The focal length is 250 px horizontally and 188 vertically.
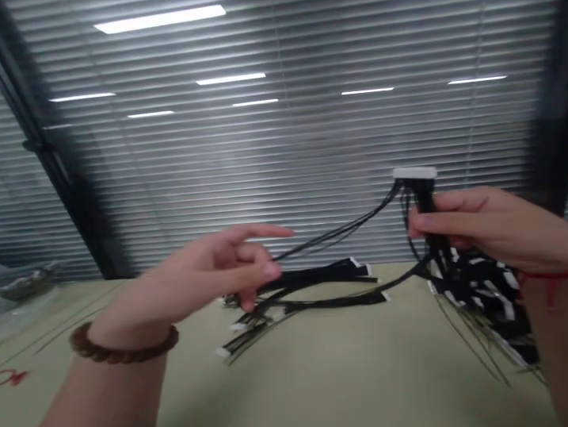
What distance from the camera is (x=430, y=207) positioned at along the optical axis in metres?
0.182

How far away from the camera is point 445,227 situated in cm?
17.2

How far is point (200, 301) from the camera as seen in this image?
0.176 meters

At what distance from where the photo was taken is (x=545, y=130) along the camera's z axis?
0.497m

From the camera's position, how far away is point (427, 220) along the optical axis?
0.177 meters

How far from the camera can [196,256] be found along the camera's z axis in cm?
18.5

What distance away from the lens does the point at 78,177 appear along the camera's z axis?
0.598 m

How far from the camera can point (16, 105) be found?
1.708 ft

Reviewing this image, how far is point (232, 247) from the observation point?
212 mm
